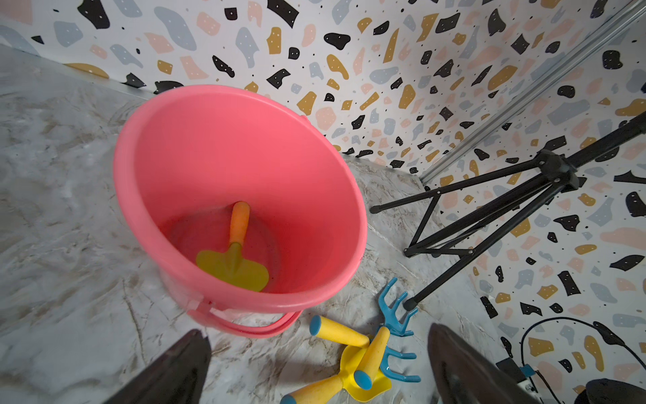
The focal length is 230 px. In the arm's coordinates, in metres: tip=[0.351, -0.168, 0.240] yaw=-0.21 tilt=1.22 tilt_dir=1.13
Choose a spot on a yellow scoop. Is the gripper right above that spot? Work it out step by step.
Yellow scoop: pixel (234, 270)
Spot straight below the gripper: (209, 381)
Gap right in the image ≈ -0.016 m (measured in the arm's xy plane; from this camera angle, the point appears right of the landing spot)
Gap up in the image ≈ 0.084 m
Image right, in the arm's axes = (cos(yaw), sin(yaw)) = (cos(-0.21), sin(-0.21)) = (0.978, -0.208)
Image up, in the arm's axes = (-sin(yaw), cos(yaw)) = (0.208, 0.978)
Move = gap right * image right + gap up * image up = -0.016 * (0.978, -0.208) + 0.084 * (0.208, 0.978) = (0.002, 0.085) m
New position = tip + move = (0.351, -0.168) + (0.002, 0.085) = (0.353, -0.083) m
Distance to move = sqrt(0.002^2 + 0.085^2) = 0.085 m
Lined up (within 0.02 m)? 0.085 >= 0.02, so no
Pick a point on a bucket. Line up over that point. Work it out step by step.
Bucket: pixel (214, 146)
Spot straight below the gripper: (209, 381)
Gap right in the image ≈ -0.075 m (measured in the arm's xy plane; from this camera angle, the point appears right of the landing spot)
Gap up in the image ≈ 0.190 m
Image right, in the arm's axes = (cos(yaw), sin(yaw)) = (cos(-0.21), sin(-0.21)) = (0.978, -0.208)
Image up, in the arm's axes = (-sin(yaw), cos(yaw)) = (0.208, 0.978)
Move = gap right * image right + gap up * image up = -0.075 * (0.978, -0.208) + 0.190 * (0.208, 0.978) = (-0.034, 0.201) m
New position = tip + move = (0.351, -0.168) + (-0.034, 0.201) = (0.317, 0.033) m
Distance to move = sqrt((-0.034)^2 + 0.201^2) = 0.204 m
Lined up to begin with (within 0.02 m)? 0.204 >= 0.02, so no
